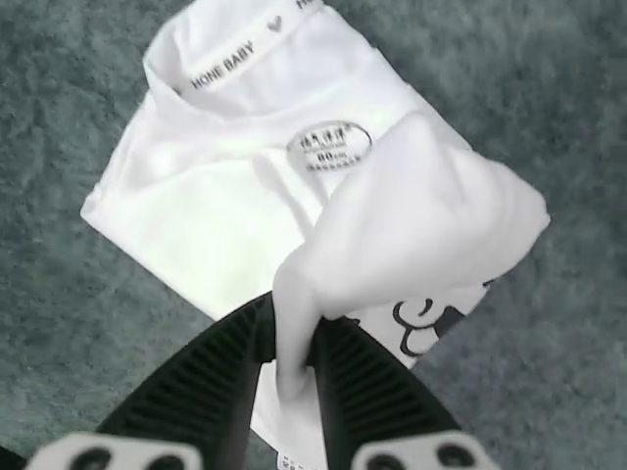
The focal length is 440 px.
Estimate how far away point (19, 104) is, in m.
0.18
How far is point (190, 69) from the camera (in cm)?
15.5
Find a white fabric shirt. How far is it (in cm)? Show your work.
Location: (270, 100)
Edge pixels: (137, 261), (366, 40)
Size in pixels = √((366 - 137)² + (261 - 40)²) = 318 px
Actual size ≈ 12.4 cm
Depth = focal length × actual size / size in pixels = 440 × 12.4 / 318 = 17.2 cm
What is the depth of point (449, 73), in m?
0.18
